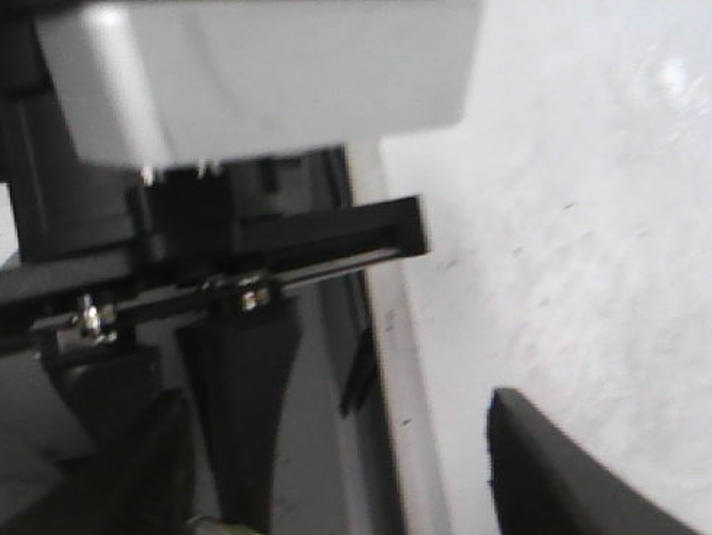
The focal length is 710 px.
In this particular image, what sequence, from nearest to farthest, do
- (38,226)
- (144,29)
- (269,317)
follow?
(144,29), (38,226), (269,317)

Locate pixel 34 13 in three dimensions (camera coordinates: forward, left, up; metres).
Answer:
(0.148, 0.068, 0.053)

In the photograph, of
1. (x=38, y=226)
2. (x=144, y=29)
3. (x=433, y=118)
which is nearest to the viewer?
(x=144, y=29)

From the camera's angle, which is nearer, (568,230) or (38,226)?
(38,226)

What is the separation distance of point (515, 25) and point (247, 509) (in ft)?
0.819

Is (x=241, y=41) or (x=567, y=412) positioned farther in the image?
(x=567, y=412)

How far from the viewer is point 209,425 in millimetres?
186

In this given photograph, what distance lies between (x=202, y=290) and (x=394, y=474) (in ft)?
0.605

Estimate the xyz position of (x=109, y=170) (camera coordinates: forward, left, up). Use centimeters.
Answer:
(14.8, 5.1, 2.0)

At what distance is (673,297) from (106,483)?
222 millimetres

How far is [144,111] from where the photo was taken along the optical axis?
0.313 feet

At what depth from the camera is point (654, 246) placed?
26.4 cm

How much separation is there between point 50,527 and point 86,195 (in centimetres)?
8.7

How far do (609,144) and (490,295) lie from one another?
7.8cm

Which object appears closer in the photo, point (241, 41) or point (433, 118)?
point (241, 41)

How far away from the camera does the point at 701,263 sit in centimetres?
25.1

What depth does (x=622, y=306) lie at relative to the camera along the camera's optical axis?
0.268 meters

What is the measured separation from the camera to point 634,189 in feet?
0.898

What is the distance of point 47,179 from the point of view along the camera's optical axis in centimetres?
15.1

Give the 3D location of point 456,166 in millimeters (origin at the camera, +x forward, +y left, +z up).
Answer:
(334, -48, 48)

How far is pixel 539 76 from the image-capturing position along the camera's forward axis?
313 mm

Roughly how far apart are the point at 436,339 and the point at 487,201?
0.217ft

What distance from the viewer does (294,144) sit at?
0.111 metres
